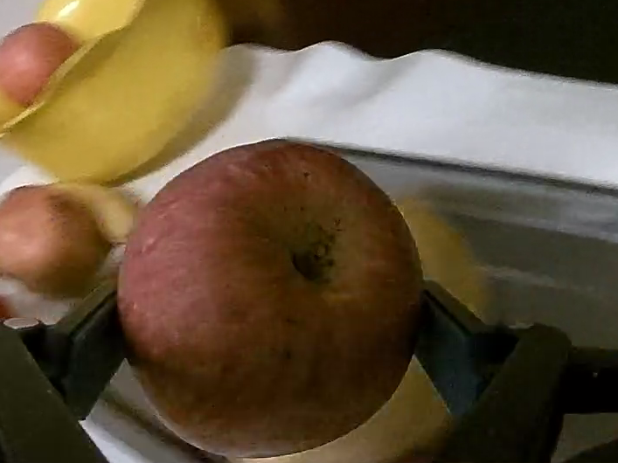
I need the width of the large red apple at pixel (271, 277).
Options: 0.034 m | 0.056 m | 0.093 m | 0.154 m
0.056 m
